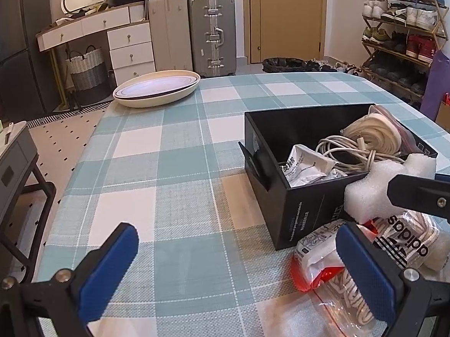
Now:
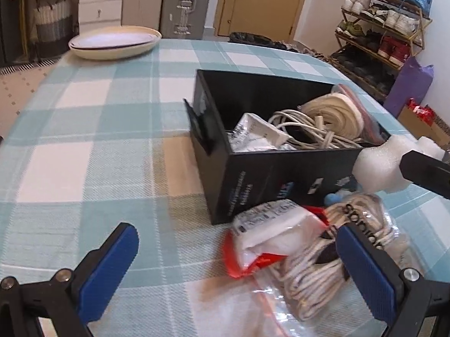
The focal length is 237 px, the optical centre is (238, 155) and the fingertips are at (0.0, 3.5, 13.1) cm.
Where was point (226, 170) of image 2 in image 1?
[286, 202]
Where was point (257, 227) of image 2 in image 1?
[317, 247]
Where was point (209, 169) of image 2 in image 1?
[269, 202]
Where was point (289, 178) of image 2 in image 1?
[340, 201]
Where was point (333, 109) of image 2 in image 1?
[371, 129]
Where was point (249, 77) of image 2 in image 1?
[292, 112]
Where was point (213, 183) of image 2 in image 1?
[274, 214]
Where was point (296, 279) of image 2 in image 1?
[353, 289]
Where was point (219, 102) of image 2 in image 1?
[269, 139]
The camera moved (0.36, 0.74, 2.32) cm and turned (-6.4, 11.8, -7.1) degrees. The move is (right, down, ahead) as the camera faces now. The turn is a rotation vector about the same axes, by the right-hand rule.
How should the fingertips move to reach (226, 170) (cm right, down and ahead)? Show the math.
Same point in image 1: (286, 202)
Lens distortion: small
With the camera's turn undone = (286, 202) rotated by (6.4, -11.8, 7.1) degrees = (232, 177)
Disparity in y = 177 − 170 = 7 px, too small to triangulate
Depth ≈ 13.6 cm
Right of the camera = (x − centre x) × depth ÷ focal length = (226 − 238) × 13.6 ÷ 237 = -0.7 cm
Down from the camera = (y − centre y) × depth ÷ focal length = (170 − 155) × 13.6 ÷ 237 = 0.9 cm
Offset = (right, down, depth) − fingertips = (-0.7, 0.9, 13.6) − (0.0, 3.5, 13.1) = (-0.7, -2.6, 0.5) cm
Between the fingers? no
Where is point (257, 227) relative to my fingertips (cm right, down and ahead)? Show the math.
Same point in image 1: (317, 247)
Lens distortion: too large to triangulate
Depth ≈ 13.2 cm
Right of the camera ≈ 1.1 cm
Down from the camera ≈ 4.2 cm
Offset = (right, down, depth) − fingertips = (1.1, 4.2, 13.2) − (0.0, 3.5, 13.1) = (1.1, 0.7, 0.1) cm
Between the fingers? yes
